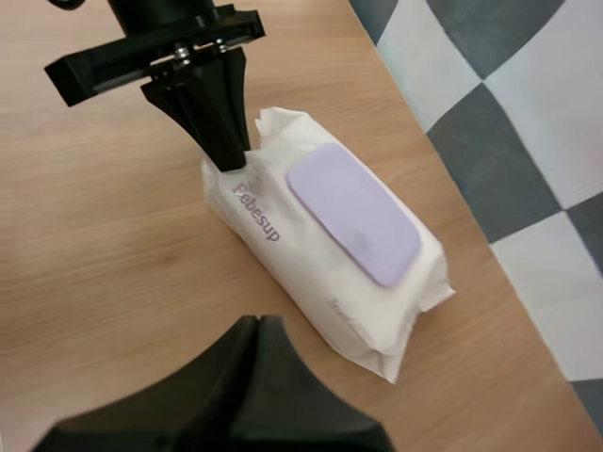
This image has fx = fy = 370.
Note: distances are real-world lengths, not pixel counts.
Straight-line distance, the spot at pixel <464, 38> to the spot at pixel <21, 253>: 456 mm.
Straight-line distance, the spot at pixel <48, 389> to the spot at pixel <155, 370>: 66 mm.
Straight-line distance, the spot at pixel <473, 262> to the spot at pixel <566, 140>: 149 mm.
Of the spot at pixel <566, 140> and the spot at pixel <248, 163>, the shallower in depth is the spot at pixel <248, 163>.
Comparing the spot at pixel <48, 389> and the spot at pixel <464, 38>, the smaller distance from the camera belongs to the spot at pixel <48, 389>.
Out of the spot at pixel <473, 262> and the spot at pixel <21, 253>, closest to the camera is the spot at pixel <21, 253>.
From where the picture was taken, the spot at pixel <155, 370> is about 263 mm away.
